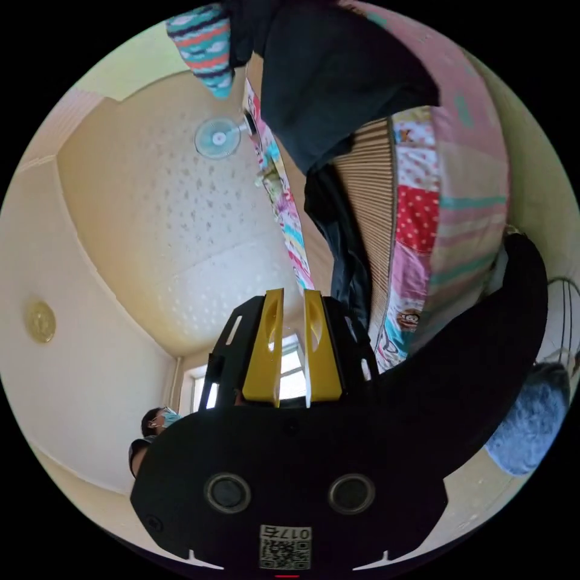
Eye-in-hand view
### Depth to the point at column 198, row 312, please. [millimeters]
1700 mm

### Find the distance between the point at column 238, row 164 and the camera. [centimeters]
103.5 cm

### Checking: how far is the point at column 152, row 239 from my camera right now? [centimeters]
117.2 cm

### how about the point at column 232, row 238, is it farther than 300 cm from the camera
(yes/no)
no

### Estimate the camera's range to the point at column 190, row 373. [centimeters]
190.8 cm

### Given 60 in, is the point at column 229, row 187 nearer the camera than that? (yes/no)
yes

